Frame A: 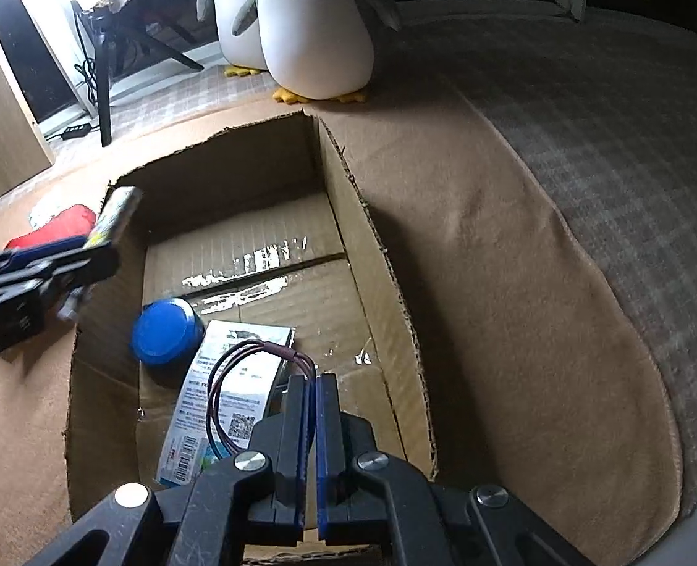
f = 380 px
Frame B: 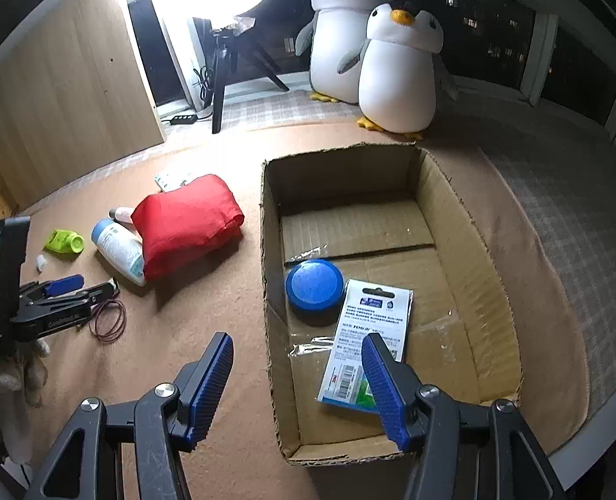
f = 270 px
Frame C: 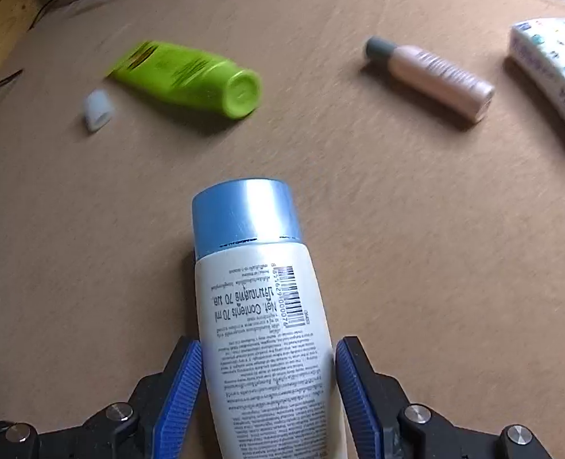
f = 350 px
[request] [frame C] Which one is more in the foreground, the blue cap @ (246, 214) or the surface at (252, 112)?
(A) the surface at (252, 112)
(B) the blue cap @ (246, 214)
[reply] B
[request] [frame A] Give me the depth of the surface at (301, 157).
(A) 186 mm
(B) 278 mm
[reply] B
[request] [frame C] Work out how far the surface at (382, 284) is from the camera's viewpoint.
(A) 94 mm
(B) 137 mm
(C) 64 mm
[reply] B
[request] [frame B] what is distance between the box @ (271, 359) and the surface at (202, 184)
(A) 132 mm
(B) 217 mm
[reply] B
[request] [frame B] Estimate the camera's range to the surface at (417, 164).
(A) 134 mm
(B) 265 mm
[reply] B
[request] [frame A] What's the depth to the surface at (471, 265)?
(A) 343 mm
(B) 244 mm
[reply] B
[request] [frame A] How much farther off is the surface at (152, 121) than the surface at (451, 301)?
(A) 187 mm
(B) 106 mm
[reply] A
